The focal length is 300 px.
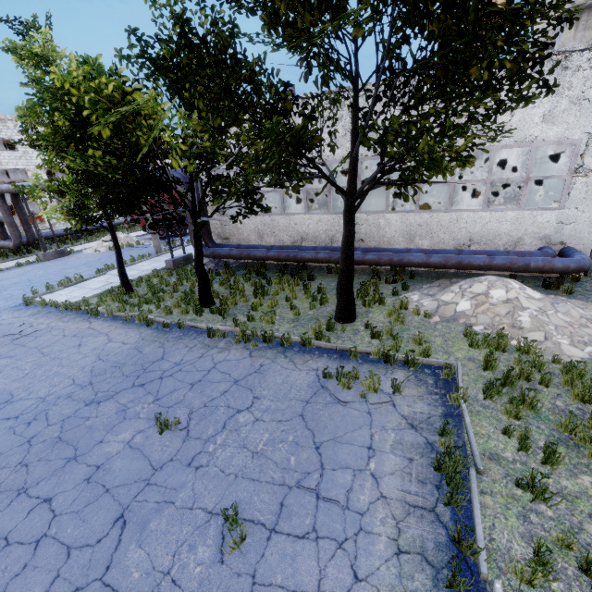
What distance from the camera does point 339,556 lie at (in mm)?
3908

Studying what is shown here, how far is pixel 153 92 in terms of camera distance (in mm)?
6895

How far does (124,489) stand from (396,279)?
1132cm

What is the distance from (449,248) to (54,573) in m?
15.2

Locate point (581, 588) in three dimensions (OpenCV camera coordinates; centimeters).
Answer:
(334, 342, 346)

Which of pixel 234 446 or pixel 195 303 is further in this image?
pixel 195 303

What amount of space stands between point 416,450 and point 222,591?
141 inches

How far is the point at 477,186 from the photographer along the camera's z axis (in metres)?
33.8

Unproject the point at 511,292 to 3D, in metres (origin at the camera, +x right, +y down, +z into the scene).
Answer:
(6.73, -0.10, 9.22)

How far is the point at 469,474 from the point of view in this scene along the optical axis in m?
4.74

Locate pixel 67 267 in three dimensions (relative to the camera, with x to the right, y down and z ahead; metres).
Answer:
(-15.13, -1.86, 19.56)

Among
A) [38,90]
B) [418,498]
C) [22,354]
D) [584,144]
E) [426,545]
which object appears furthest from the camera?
[584,144]

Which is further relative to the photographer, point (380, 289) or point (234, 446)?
point (380, 289)

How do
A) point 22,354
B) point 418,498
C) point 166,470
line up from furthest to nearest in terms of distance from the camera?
point 22,354 > point 166,470 > point 418,498

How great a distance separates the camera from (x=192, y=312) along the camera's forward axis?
11273 millimetres

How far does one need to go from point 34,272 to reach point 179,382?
18336mm

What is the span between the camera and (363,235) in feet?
48.4

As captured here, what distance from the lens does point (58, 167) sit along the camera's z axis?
432 inches

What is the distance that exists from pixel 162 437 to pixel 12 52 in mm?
13065

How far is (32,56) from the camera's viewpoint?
9703mm

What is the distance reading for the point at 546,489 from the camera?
4242 mm

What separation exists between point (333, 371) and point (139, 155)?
22.4 ft

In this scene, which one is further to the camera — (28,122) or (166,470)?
(28,122)
